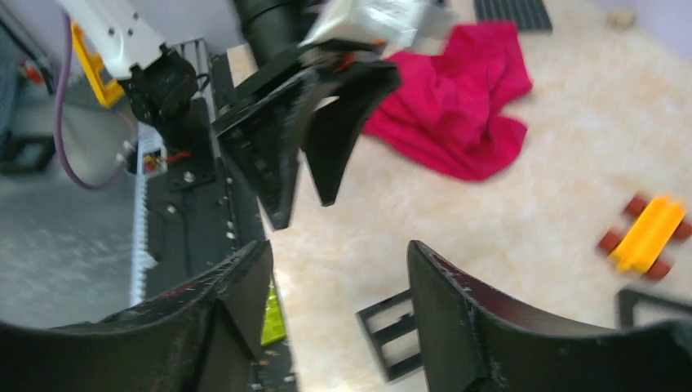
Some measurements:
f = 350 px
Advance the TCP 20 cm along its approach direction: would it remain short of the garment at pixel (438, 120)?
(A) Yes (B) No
(A)
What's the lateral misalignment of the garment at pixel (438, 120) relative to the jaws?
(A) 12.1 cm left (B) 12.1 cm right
(B)
